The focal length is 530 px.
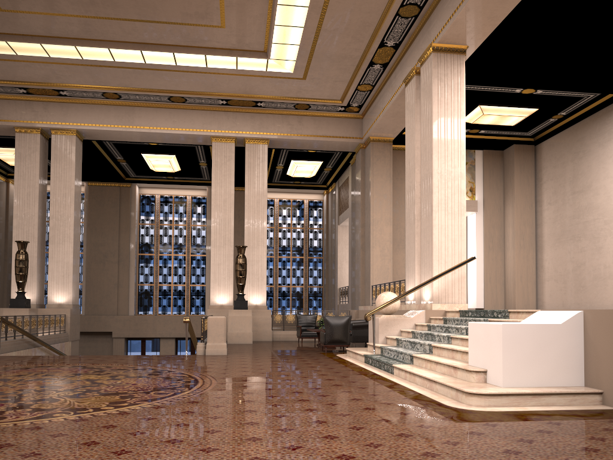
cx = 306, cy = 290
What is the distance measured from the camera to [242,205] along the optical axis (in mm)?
23216

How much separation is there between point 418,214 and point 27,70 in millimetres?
11092

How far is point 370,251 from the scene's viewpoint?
16.3 m

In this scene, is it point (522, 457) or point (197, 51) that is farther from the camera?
point (197, 51)

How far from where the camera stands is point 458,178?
10.7m

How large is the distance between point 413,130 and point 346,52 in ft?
9.75

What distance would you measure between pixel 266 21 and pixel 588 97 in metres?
8.49

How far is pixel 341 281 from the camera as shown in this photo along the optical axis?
2170 cm

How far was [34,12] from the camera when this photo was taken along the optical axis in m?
11.6

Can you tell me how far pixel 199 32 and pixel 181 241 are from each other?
12.2m

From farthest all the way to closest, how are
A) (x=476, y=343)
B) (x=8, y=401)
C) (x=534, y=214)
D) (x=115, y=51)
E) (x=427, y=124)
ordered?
1. (x=534, y=214)
2. (x=115, y=51)
3. (x=427, y=124)
4. (x=476, y=343)
5. (x=8, y=401)

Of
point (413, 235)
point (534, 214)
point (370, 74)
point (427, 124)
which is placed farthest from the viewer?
point (534, 214)

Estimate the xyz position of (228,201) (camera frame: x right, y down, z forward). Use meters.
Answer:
(-2.42, -2.78, 16.47)

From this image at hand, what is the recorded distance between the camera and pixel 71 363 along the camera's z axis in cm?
909

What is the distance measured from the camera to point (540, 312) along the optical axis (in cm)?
635

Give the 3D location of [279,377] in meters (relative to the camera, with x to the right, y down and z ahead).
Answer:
(-0.37, 1.22, 7.38)

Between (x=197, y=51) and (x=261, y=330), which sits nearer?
(x=197, y=51)

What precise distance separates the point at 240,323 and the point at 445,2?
915cm

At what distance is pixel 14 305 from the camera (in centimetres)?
1415

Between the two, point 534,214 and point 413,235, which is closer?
point 413,235

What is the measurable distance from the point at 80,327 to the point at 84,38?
12.6 m

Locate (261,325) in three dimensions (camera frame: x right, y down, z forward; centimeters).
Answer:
(-137, 107, 1617)

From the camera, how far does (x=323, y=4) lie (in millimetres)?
10985
